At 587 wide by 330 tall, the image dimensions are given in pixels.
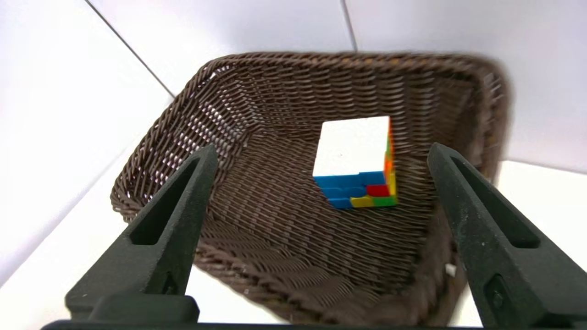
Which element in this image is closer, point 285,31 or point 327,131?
point 327,131

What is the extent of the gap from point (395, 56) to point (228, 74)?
19.1cm

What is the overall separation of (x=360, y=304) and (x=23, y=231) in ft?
1.642

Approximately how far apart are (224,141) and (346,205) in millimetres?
173

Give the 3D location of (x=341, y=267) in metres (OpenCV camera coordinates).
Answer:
(0.038, 0.084, 0.248)

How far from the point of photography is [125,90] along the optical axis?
0.489 metres

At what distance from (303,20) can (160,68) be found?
0.322 metres

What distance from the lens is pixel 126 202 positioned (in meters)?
0.261

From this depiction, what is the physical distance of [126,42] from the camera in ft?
1.527

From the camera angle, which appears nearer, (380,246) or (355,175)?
(355,175)

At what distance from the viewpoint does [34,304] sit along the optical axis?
1.215ft

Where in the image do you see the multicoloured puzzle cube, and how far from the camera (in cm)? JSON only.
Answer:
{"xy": [355, 155], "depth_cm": 23.0}

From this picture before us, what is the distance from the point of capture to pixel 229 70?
335 mm

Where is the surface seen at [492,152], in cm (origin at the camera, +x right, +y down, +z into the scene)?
(10.5, -0.7, 15.7)

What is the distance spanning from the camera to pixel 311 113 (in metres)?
0.315

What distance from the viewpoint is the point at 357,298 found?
199mm

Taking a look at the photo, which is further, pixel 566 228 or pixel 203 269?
pixel 566 228

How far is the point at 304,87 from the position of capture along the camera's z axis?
29.4 centimetres
